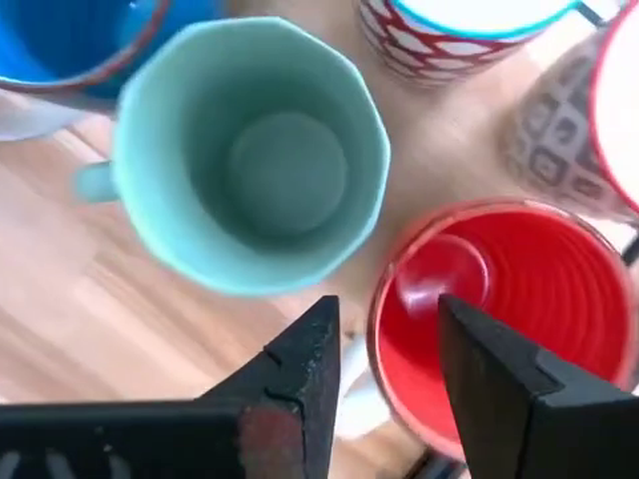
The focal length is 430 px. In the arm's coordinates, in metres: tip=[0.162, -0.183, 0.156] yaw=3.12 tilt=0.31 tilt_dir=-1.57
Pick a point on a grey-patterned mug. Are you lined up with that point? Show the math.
Grey-patterned mug: at (634, 137)
Going straight down, the gripper lands at: (373, 262)
Offset right in the image ≈ 0.075 m
Offset up in the image ≈ 0.050 m
Image right, in the arm's axes = (cos(yaw), sin(yaw)) = (cos(3.12), sin(3.12)) = (-1.000, 0.022)
Image up, in the arm's axes = (-sin(yaw), cos(yaw)) = (-0.022, -1.000)
Move = offset right × image right + offset up × image up = 0.075 × (-1.000, 0.022) + 0.050 × (-0.022, -1.000) = (-0.076, -0.048) m
New position = tip + move = (0.162, -0.183) + (-0.076, -0.048) = (0.086, -0.231) m
Distance to move = √((-0.076)² + (-0.048)²) = 0.090 m
Lined up (within 0.02 m)? 0.090 ≥ 0.02, so no
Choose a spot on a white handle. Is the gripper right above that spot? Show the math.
White handle: at (362, 406)
Going straight down, the gripper lands at: (373, 262)
Offset right in the image ≈ -0.005 m
Offset up in the image ≈ -0.102 m
Image right, in the arm's axes = (cos(yaw), sin(yaw)) = (cos(3.12), sin(3.12)) = (-1.000, 0.022)
Image up, in the arm's axes = (-sin(yaw), cos(yaw)) = (-0.022, -1.000)
Move = offset right × image right + offset up × image up = -0.005 × (-1.000, 0.022) + (-0.102) × (-0.022, -1.000) = (0.007, 0.102) m
New position = tip + move = (0.162, -0.183) + (0.007, 0.102) = (0.169, -0.081) m
Distance to move = √(0.007² + 0.102²) = 0.102 m
Lined up (within 0.02 m)? 0.102 ≥ 0.02, so no
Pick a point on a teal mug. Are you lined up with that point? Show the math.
Teal mug: at (244, 174)
Going straight down, the gripper lands at: (373, 262)
Offset right in the image ≈ -0.070 m
Offset up in the image ≈ 0.048 m
Image right, in the arm's axes = (cos(yaw), sin(yaw)) = (cos(3.12), sin(3.12)) = (-1.000, 0.022)
Image up, in the arm's axes = (-sin(yaw), cos(yaw)) = (-0.022, -1.000)
Move = offset right × image right + offset up × image up = -0.070 × (-1.000, 0.022) + 0.048 × (-0.022, -1.000) = (0.069, -0.050) m
New position = tip + move = (0.162, -0.183) + (0.069, -0.050) = (0.231, -0.233) m
Distance to move = √(0.069² + (-0.050)²) = 0.085 m
Lined up (within 0.02 m)? 0.085 ≥ 0.02, so no
